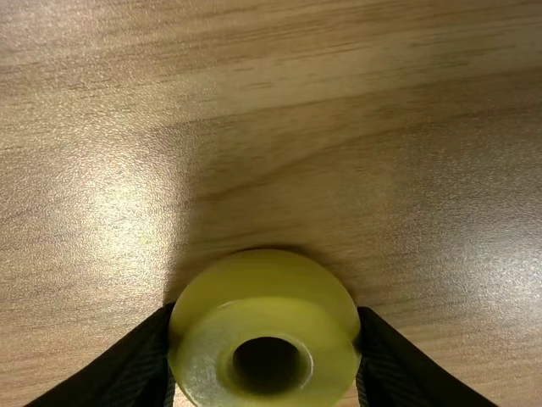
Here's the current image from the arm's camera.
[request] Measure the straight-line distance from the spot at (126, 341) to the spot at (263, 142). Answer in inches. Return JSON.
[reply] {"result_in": 2.1}
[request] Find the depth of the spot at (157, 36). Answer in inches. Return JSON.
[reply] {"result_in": 2.6}
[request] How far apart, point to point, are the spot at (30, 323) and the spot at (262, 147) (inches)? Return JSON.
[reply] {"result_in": 3.3}
